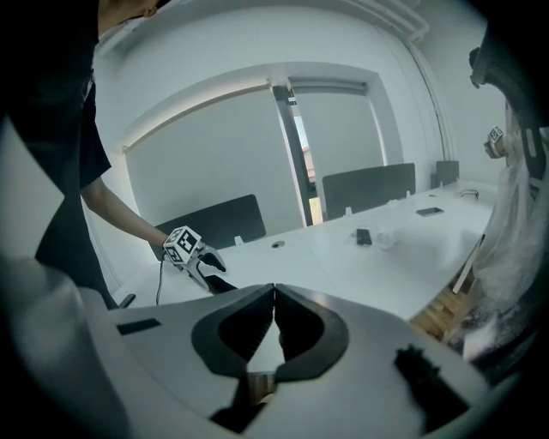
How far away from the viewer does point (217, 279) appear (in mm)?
426

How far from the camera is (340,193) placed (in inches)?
26.26

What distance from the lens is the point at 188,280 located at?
47.0 centimetres

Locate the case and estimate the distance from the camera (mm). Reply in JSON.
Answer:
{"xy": [220, 285], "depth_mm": 396}

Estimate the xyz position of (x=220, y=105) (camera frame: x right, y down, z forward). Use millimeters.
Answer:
(-376, -771, 681)

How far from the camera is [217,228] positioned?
68.2 centimetres

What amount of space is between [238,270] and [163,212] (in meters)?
0.826

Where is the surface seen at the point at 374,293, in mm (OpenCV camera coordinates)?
(230, 176, 234)

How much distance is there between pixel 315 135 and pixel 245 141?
490mm

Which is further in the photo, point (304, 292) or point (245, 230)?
point (245, 230)

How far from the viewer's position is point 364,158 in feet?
2.834

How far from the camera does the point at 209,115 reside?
0.690 m

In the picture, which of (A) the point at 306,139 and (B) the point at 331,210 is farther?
(A) the point at 306,139

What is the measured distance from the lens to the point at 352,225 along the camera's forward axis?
591 millimetres

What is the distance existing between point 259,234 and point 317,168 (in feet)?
2.029

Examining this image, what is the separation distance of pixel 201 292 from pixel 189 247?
192mm

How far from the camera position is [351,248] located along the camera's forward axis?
43.0cm

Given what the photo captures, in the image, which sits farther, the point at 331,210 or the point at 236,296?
the point at 331,210
